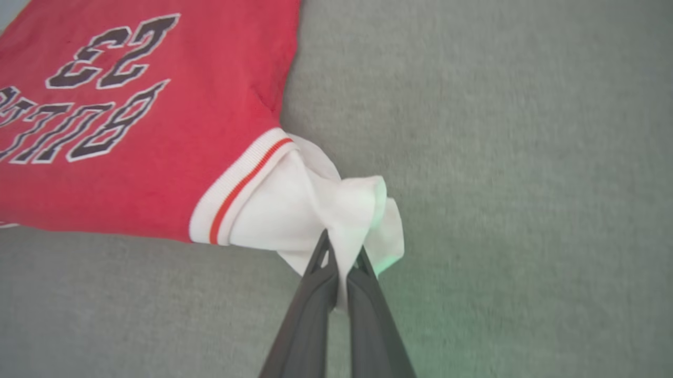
### which one is more distant point (261,320) or point (577,59)
point (577,59)

### So how far away from us is point (270,102) in this picture?
161mm

### Determine the distance from point (419,336) to point (270,102).
154mm

